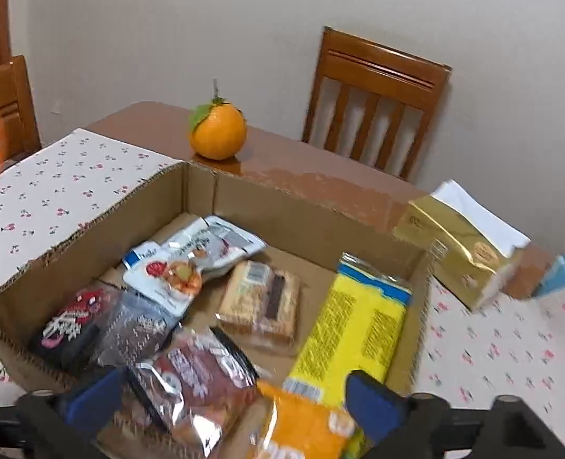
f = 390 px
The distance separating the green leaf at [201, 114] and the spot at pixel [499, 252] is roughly 15.7 in.
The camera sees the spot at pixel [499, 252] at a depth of 15.1 in.
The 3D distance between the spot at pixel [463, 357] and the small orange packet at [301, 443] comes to 8.5 in.
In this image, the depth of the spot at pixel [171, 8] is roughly 47.8 in.
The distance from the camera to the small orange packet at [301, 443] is 7.6 in.
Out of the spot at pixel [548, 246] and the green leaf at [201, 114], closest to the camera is the green leaf at [201, 114].
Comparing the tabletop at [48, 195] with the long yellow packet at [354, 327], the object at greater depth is the tabletop.
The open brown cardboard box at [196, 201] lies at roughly 15.4 in from the camera.
